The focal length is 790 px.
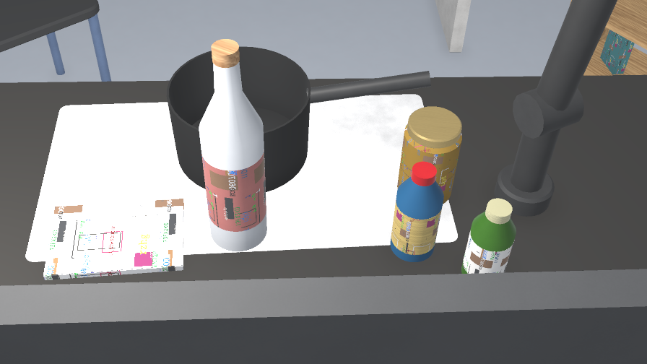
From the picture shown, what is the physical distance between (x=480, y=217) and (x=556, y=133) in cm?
15.9

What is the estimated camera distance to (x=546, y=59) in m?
2.79

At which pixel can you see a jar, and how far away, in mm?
(432, 145), 1021 mm

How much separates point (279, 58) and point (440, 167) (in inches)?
11.68

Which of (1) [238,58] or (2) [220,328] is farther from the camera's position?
(1) [238,58]

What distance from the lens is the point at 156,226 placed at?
1059mm

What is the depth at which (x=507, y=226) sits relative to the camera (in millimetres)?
948

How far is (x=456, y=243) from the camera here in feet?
3.49

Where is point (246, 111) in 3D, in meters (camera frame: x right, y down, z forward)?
(-0.088, -0.081, 0.907)

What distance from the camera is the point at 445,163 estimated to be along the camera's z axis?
1.04m

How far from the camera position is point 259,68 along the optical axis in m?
1.19

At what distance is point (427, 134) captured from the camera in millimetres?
1022

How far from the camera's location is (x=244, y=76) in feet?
3.96

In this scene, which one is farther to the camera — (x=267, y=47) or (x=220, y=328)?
(x=267, y=47)

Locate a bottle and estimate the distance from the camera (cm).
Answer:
(490, 240), 95.0 cm

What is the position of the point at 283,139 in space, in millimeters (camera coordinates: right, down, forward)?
(-54, -57, 1067)

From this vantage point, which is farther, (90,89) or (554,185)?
(90,89)

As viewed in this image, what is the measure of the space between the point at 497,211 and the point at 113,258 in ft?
1.60

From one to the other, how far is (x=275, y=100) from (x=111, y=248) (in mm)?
351
